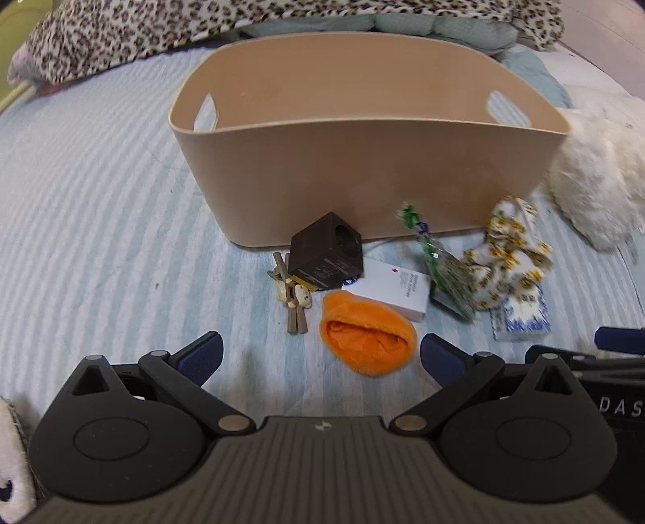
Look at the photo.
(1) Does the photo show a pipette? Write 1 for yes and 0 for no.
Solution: 0
(2) Report the depth value at pixel column 357, row 375.
Solution: ~181 mm
(3) Quick check: how far is the dark cube seen at column 324, row 253 from pixel column 508, row 222?
Solution: ~131 mm
(4) Can you tell if the beige plastic basket seen at column 363, row 173 is more than 90 mm away from the camera? Write 1 for yes and 0 for no.
Solution: 1
(5) Between pixel column 150, row 98 and the orange plush pouch seen at column 365, row 338, what's the distance?
Solution: ~481 mm
(6) Where in the image can you see the white box?
Solution: column 397, row 290
